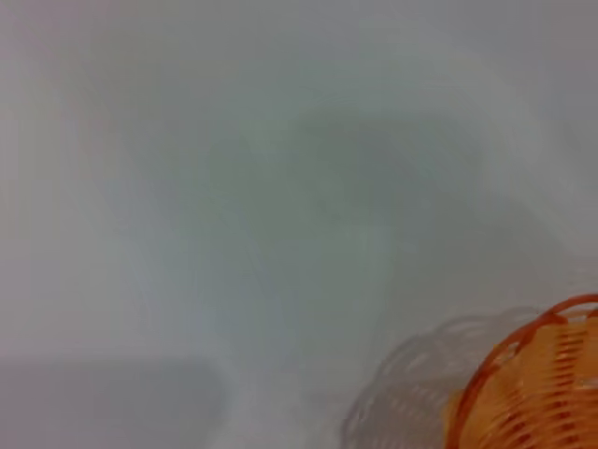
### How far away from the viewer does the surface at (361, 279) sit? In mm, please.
252 mm.

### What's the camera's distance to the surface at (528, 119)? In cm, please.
31.5 cm.

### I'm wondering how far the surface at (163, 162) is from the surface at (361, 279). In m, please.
0.102 m.

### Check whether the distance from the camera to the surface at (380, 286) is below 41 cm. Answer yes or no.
Yes.

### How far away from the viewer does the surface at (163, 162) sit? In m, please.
0.255 m.

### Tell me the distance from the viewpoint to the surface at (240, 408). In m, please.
0.218 m.

